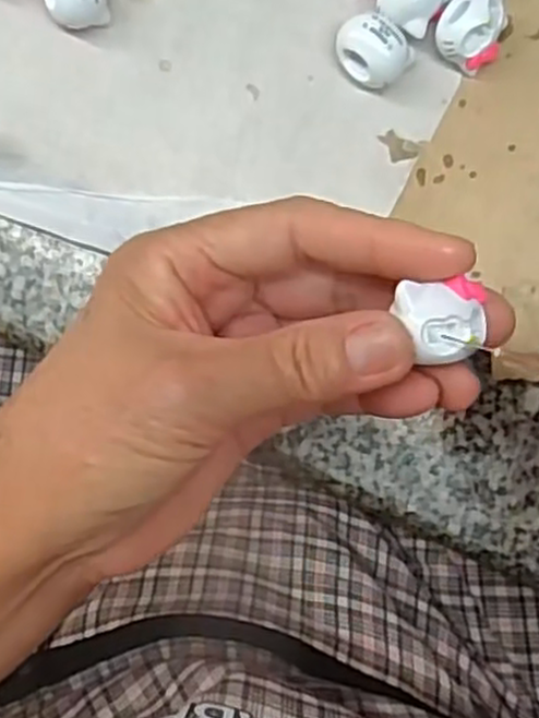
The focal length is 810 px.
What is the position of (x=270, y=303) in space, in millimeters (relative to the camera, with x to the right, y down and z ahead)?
(0, -16, 226)

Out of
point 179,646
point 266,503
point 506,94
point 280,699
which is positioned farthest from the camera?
point 266,503

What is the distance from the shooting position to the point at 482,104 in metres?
0.282

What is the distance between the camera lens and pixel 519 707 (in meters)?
0.365

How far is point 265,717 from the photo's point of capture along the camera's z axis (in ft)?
0.756

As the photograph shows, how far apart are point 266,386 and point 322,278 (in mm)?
44

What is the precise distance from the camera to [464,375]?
0.203 meters

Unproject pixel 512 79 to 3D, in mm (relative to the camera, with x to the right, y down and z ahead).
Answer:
(86, -99, 281)

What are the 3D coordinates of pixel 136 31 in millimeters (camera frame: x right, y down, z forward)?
(-48, -119, 287)

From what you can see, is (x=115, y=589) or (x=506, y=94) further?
(x=115, y=589)

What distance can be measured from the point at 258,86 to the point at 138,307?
12.4 centimetres

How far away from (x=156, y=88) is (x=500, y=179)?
4.96 inches

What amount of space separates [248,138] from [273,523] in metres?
0.208

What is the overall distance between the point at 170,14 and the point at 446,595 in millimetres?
287

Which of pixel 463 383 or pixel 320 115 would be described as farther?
pixel 320 115

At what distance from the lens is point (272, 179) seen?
28.1 cm

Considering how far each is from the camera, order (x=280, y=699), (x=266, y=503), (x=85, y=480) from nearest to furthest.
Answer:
(x=85, y=480)
(x=280, y=699)
(x=266, y=503)

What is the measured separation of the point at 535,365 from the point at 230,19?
0.180 metres

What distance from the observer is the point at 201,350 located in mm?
191

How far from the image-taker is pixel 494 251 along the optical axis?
0.892 feet

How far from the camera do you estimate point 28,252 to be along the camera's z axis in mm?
285

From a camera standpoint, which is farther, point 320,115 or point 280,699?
point 320,115

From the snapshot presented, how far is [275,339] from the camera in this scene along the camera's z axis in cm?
19.5
